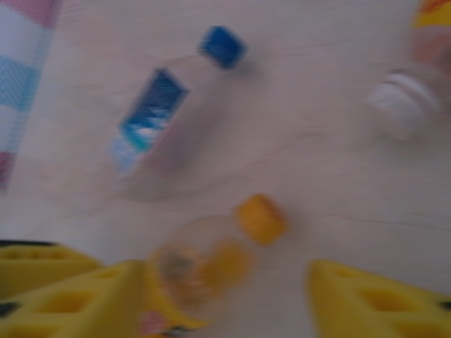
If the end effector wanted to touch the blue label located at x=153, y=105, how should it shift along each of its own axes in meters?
0.06 left, then 0.02 up, then 0.15 forward
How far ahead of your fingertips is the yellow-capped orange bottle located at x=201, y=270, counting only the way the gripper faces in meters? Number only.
0.06
